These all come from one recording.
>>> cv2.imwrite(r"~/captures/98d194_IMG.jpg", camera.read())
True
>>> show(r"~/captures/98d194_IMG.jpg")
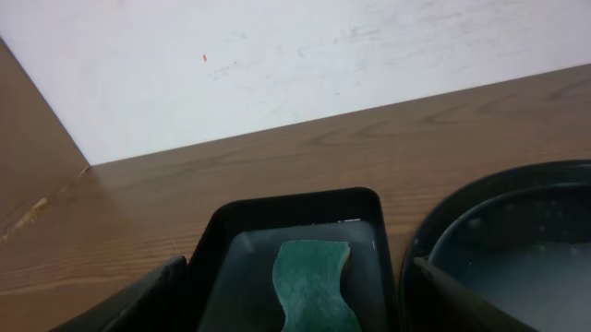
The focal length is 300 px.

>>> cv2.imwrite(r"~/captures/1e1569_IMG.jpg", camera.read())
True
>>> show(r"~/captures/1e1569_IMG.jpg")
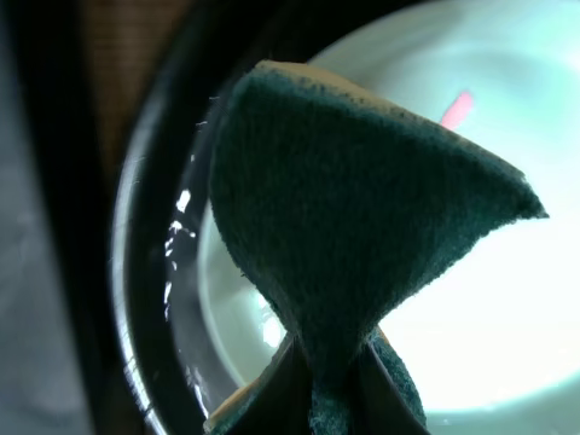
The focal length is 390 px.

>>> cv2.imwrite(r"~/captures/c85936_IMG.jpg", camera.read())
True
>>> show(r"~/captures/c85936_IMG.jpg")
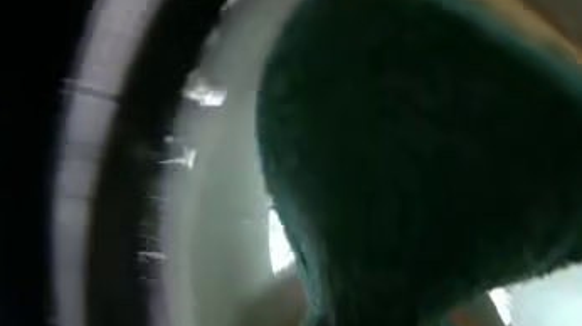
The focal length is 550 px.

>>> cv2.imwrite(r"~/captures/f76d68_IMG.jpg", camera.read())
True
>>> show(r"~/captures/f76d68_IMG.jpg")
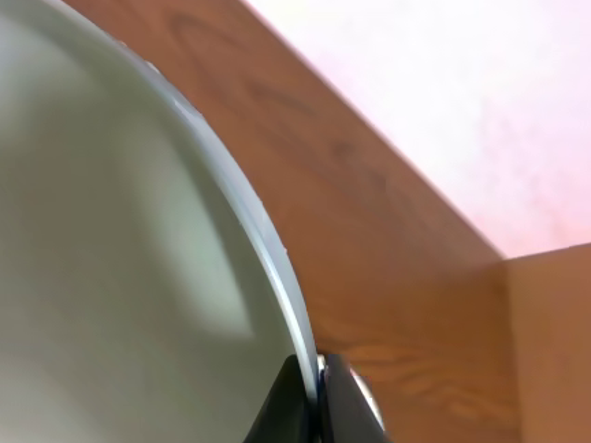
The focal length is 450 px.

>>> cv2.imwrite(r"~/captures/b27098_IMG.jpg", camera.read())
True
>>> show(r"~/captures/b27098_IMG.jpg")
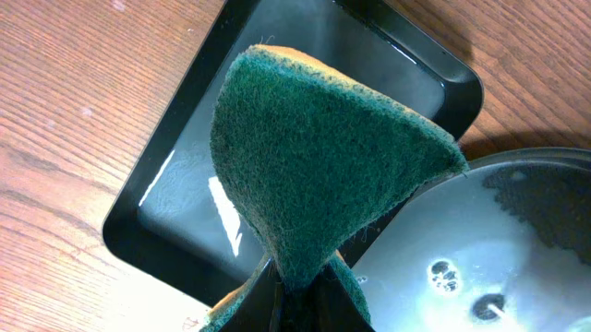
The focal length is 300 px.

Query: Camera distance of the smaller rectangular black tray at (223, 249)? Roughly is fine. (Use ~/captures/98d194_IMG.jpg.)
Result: 34 centimetres
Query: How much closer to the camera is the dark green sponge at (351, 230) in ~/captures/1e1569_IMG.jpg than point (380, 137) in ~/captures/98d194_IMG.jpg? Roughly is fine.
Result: 42 centimetres
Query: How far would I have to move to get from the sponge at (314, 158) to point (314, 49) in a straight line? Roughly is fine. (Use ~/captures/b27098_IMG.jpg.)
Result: 19 centimetres
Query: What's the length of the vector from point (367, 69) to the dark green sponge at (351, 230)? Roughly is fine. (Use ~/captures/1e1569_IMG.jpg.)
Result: 8 centimetres
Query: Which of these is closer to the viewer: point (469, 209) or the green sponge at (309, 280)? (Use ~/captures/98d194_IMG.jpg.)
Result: The green sponge at (309, 280)
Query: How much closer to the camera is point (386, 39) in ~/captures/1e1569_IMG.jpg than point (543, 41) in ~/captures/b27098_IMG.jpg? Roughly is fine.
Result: 12 centimetres
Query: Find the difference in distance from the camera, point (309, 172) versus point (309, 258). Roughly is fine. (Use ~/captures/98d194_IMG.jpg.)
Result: 18 centimetres
